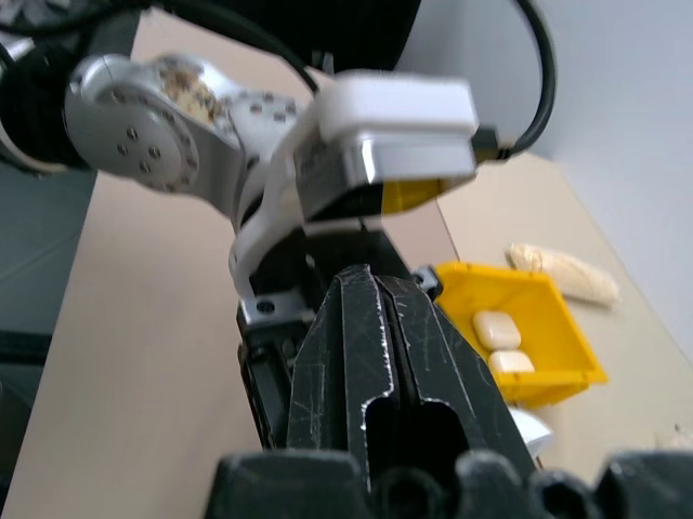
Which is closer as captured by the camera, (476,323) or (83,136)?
(83,136)

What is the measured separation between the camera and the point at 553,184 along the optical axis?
0.78 m

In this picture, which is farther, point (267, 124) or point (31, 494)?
point (31, 494)

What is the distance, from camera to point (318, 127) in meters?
0.10

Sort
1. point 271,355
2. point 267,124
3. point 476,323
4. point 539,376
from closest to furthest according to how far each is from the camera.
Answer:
point 271,355, point 267,124, point 539,376, point 476,323

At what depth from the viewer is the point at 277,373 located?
5.05 inches

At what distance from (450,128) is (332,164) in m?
0.03

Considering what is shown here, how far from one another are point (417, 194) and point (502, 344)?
0.35 metres

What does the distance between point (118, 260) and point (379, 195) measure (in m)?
0.28

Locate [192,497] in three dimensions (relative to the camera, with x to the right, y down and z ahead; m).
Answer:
(-0.088, 0.142, 0.248)

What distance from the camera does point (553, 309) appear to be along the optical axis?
425 millimetres

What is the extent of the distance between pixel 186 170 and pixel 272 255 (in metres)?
0.09

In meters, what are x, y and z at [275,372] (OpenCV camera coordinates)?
(-0.020, 0.035, 0.129)

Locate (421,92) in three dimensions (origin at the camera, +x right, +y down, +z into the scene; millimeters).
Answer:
(19, -39, 102)

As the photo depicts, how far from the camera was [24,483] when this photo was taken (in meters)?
0.22

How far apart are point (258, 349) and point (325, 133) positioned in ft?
0.22

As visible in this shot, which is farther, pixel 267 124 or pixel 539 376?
pixel 539 376

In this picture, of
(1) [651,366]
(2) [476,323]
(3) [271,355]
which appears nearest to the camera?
(3) [271,355]

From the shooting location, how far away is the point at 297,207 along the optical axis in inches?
5.25

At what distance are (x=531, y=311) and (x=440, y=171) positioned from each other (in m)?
0.39

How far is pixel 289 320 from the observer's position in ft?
0.44

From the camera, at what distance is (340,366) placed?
0.06 m

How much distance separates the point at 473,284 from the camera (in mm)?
399
